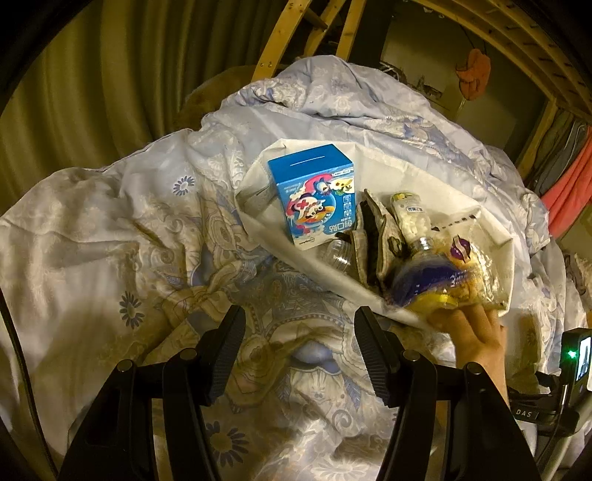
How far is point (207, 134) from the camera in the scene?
33.0 centimetres

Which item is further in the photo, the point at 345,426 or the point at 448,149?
the point at 448,149

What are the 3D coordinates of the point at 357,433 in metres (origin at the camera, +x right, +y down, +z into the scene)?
(0.040, 0.124, 0.116)

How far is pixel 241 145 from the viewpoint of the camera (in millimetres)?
329

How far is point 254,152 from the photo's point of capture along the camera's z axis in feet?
1.094

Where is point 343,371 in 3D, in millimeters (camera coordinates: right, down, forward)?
(33, 87, 150)

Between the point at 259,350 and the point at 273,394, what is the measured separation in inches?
1.56

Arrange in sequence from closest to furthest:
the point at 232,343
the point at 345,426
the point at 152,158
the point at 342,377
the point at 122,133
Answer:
the point at 232,343
the point at 345,426
the point at 342,377
the point at 152,158
the point at 122,133

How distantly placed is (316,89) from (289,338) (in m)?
0.499

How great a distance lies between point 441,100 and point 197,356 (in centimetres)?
269.7

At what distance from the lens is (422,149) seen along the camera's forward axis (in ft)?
1.314

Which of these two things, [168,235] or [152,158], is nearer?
[168,235]

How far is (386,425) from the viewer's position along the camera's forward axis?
129 millimetres

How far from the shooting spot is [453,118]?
5.659ft

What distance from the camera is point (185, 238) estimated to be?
0.200 meters

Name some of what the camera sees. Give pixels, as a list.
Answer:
- blue-and-yellow snack bag [433,281]
- clear cup [339,254]
- dark folded cloth [370,241]
- blue cartoon box [315,196]
- white fabric bin [492,229]

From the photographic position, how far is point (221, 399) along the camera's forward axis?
107 millimetres

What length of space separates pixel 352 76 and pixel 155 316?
63.1 centimetres
